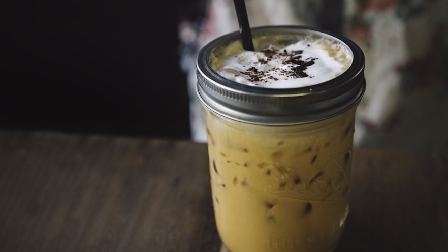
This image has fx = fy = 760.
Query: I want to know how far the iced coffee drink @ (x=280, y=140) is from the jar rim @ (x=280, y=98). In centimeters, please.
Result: 2.9cm
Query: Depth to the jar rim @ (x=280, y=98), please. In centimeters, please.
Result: 39.3cm
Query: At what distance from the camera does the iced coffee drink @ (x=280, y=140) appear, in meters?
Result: 0.411m
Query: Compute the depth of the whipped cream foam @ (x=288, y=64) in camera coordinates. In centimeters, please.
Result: 43.2cm
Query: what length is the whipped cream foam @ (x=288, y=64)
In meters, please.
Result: 0.078m
